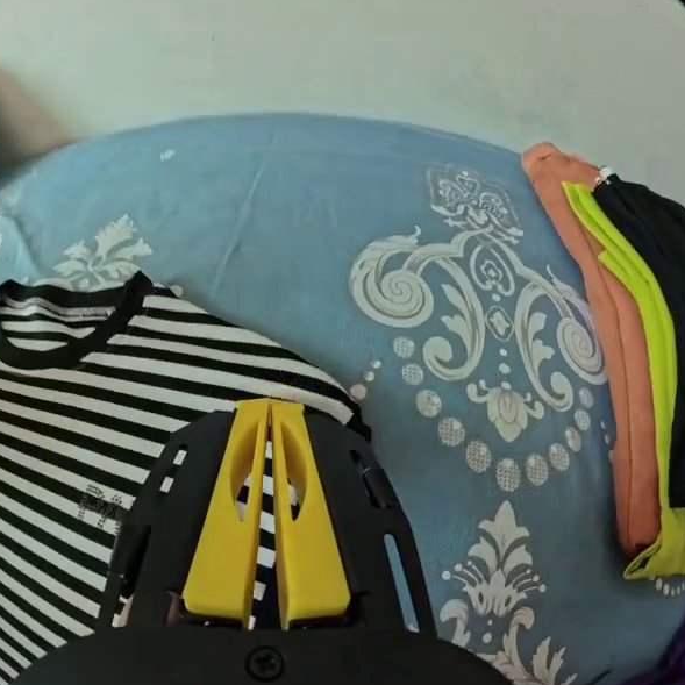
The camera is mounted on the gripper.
proximity winner the point at <509, 323> vs the point at <535, 456> ... The point at <535, 456>
the point at <202, 586> z distance from camera ... 1.9 in
est. distance the point at <509, 323> to the point at <343, 334> ... 5.2 in
estimated depth of the point at <343, 334> ... 8.9 in
real distance the point at <392, 307> to the point at <128, 477> ... 8.4 in
